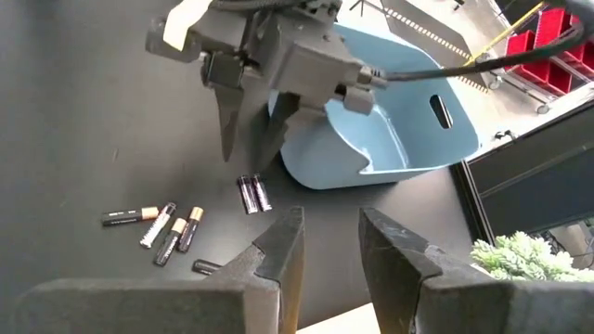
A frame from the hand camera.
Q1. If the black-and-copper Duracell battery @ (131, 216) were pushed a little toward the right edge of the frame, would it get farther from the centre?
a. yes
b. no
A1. b. no

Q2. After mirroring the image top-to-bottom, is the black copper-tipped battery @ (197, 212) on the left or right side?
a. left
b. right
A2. a. left

